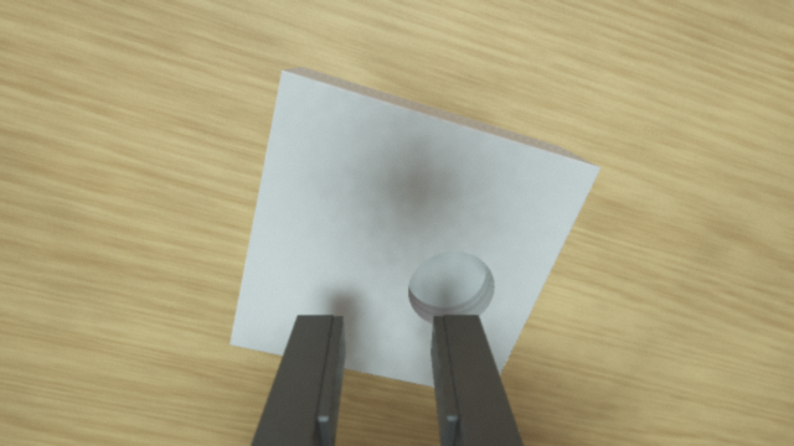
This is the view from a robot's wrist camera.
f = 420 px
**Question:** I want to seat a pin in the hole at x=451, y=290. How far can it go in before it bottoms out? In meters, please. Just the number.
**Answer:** 0.011

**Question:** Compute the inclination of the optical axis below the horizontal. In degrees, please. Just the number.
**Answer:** 68

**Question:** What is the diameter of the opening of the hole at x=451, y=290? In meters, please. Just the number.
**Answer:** 0.026

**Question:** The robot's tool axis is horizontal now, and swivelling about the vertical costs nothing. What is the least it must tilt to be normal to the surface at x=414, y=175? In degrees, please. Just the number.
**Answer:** 90

